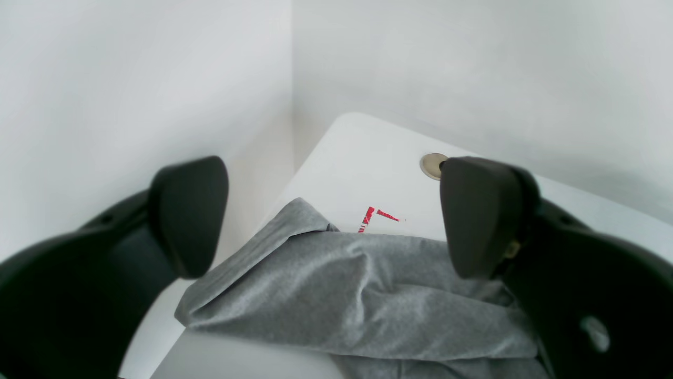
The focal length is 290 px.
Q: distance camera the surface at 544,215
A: around 0.067 m
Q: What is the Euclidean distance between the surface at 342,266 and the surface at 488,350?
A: around 0.195 m
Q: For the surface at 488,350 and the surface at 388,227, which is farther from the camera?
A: the surface at 388,227
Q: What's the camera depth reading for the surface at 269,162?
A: around 0.821 m
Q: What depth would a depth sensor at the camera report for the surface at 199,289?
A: around 0.332 m
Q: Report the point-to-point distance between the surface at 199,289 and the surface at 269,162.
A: around 0.529 m
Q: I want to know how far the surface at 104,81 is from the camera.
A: around 0.345 m
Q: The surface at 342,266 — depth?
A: around 0.367 m
